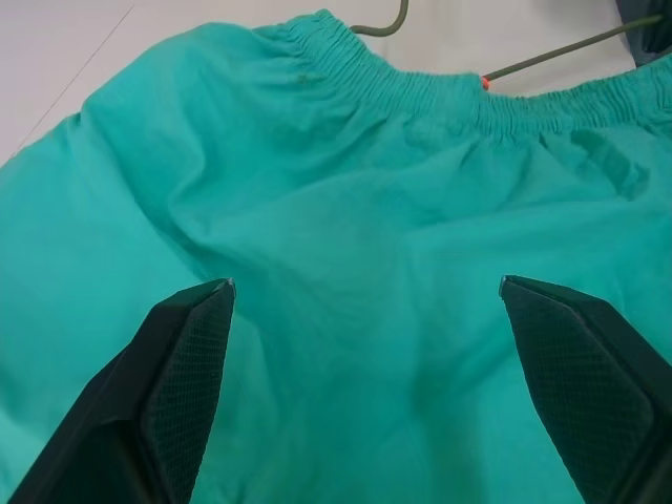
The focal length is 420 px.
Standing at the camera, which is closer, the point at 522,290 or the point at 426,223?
the point at 522,290

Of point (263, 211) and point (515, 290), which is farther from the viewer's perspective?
point (263, 211)

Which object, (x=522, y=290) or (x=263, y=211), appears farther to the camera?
(x=263, y=211)

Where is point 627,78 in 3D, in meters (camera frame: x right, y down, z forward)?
(0.151, -0.092, 0.212)

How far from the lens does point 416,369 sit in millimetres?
149

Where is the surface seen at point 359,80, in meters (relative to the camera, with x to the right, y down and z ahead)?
(0.013, -0.097, 0.229)

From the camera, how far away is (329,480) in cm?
13.7

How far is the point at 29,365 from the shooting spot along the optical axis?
0.161 meters

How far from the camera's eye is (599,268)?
15.9 cm

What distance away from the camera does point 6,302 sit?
172 mm

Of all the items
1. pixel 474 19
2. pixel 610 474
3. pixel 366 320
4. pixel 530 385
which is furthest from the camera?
pixel 474 19

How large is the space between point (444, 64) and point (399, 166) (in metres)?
0.126

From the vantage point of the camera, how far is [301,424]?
0.144 meters

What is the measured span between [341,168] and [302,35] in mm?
95

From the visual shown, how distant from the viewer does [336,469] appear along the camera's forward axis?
0.138 meters

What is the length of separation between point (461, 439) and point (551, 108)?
0.572ft

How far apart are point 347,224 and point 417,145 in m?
0.062

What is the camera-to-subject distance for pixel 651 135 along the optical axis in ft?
0.641

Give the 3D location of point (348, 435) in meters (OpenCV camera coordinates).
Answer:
(0.004, 0.063, 0.143)

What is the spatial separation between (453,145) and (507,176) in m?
0.029

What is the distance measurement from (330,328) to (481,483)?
72mm

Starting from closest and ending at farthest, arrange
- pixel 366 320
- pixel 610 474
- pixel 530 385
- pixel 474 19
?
pixel 610 474, pixel 530 385, pixel 366 320, pixel 474 19

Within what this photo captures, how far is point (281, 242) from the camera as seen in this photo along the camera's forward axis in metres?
0.166
